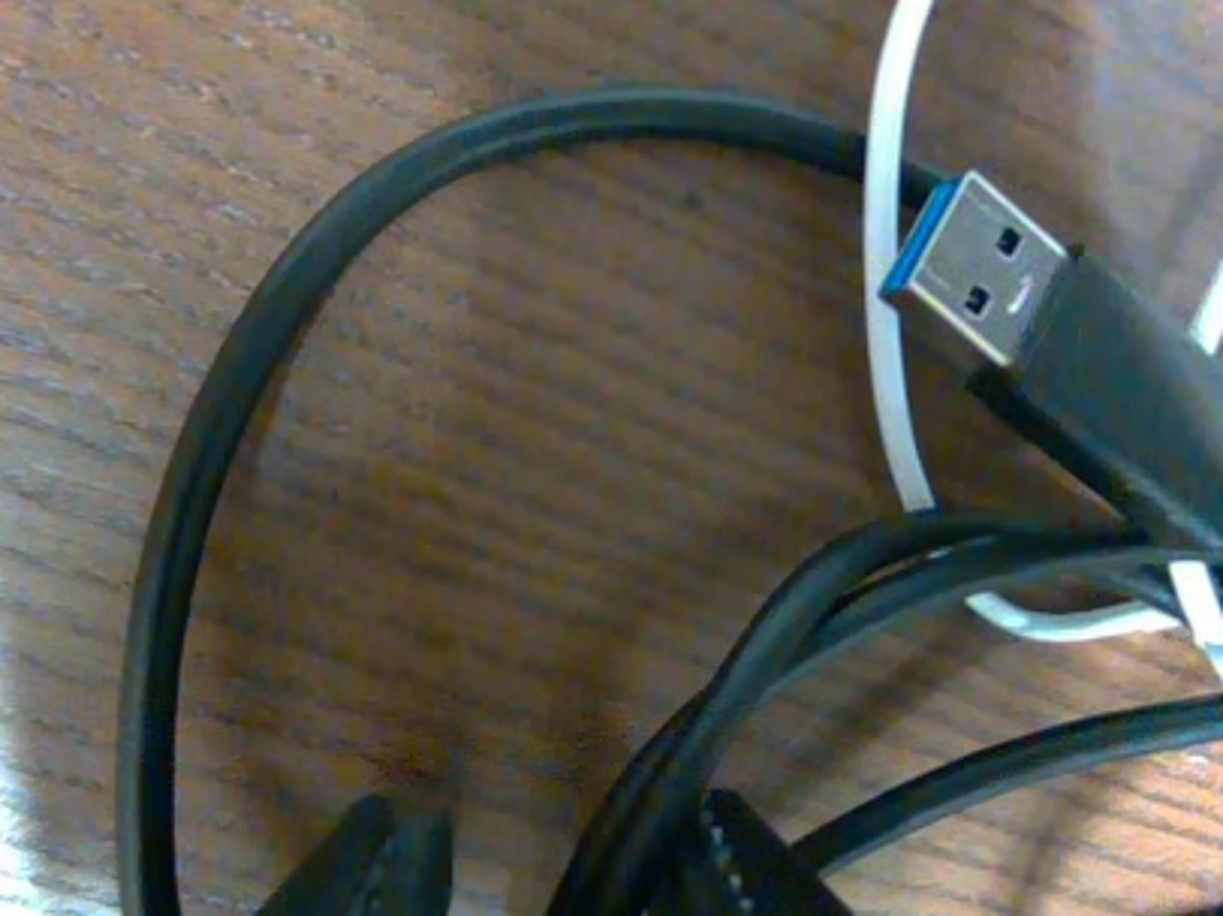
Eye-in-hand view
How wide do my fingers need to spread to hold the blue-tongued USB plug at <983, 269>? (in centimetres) 1.3 centimetres
